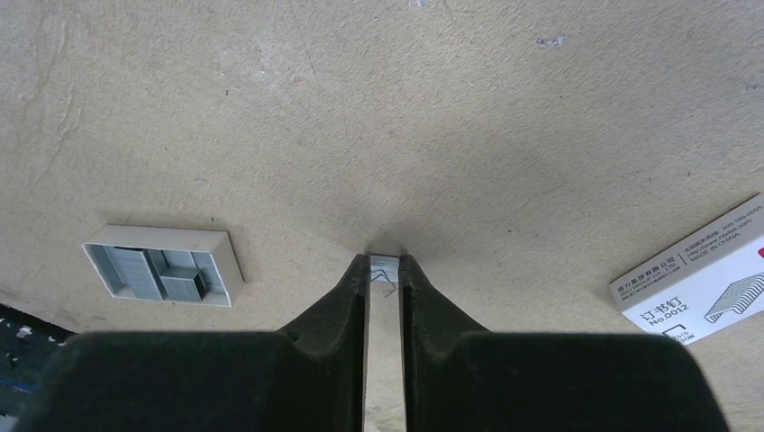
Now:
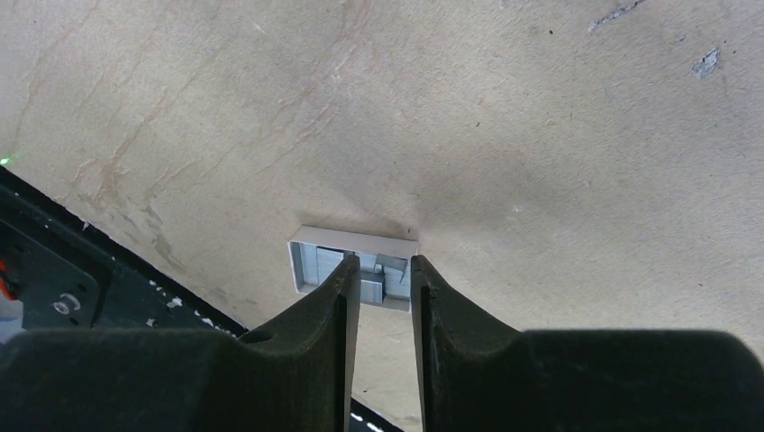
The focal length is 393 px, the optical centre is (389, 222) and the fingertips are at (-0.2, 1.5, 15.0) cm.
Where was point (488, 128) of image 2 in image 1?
[239, 96]
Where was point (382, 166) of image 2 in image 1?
[155, 153]
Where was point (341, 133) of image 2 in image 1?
[100, 124]
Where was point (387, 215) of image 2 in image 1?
[185, 205]
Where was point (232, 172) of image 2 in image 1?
[13, 183]
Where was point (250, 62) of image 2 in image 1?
out of view
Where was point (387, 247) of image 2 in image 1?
[189, 240]
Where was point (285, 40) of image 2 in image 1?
out of view
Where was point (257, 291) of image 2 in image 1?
[100, 306]
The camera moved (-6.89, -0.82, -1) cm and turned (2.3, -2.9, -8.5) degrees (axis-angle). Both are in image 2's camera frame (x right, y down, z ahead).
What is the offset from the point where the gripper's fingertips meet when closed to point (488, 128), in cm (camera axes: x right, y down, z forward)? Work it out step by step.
Same point in image 1: (239, 96)
Lens distortion: small
Corrected for the turn = (239, 96) rotated by (-2.3, 2.9, 8.5) degrees = (281, 96)
Shift in x = 281 − 488 = -207 px
Pixels from centre = 281 − 389 = -108 px
Depth = (focal length × move right − pixels from centre × move ahead) / shift = (393 × (-6.89) − (-108) × (-1)) / (-207) = (-2707.77 − 108) / (-207) = -2815.77 / (-207) = 13.6 cm
Right of the camera = (x − centre x) × depth / focal length = (488 − 389) × 13.6 / 393 = 3.4 cm
Down from the camera = (y − centre y) × depth / focal length = (128 − 222) × 13.6 / 393 = -3.3 cm
From the fingertips = (right, down, depth) − fingertips = (3.4, -3.3, 13.6) − (-0.2, 1.5, 15.0) = (3.6, -4.8, -1.4) cm
Between the fingers? no
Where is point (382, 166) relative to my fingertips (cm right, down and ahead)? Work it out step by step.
Same point in image 1: (155, 153)
Lens distortion: small
Corrected for the turn = (155, 153) rotated by (-2.3, 2.9, 8.5) degrees = (194, 140)
Shift in x = 194 − 382 = -188 px
Pixels from centre = 194 − 389 = -195 px
Depth = (focal length × move right − pixels from centre × move ahead) / shift = (393 × (-6.89) − (-195) × (-1)) / (-188) = (-2707.77 − 195) / (-188) = -2902.77 / (-188) = 15.4 cm
Right of the camera = (x − centre x) × depth / focal length = (382 − 389) × 15.4 / 393 = -0.3 cm
Down from the camera = (y − centre y) × depth / focal length = (166 − 222) × 15.4 / 393 = -2.2 cm
From the fingertips = (right, down, depth) − fingertips = (-0.3, -2.2, 15.4) − (-0.2, 1.5, 15.0) = (-0.1, -3.7, 0.4) cm
Between the fingers? no
